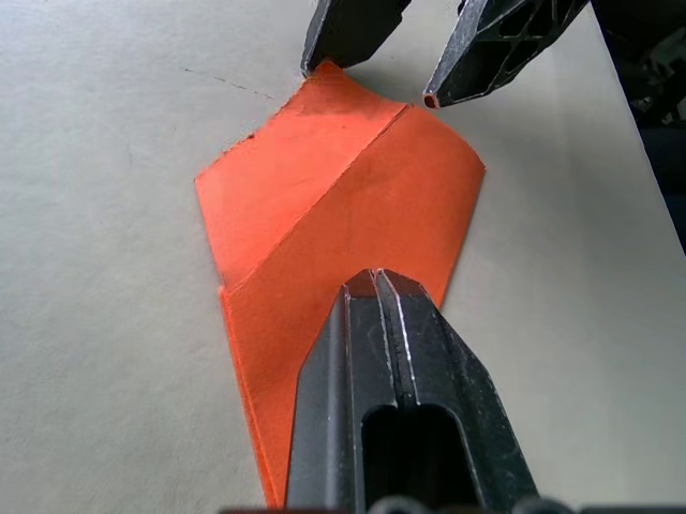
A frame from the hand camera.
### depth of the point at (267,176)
11.8 cm

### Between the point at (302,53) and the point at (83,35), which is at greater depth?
the point at (302,53)

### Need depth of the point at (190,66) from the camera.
14.4 cm

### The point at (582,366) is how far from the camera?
12.0 cm

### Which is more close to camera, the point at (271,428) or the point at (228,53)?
the point at (271,428)

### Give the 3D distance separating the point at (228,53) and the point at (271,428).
13.3 cm

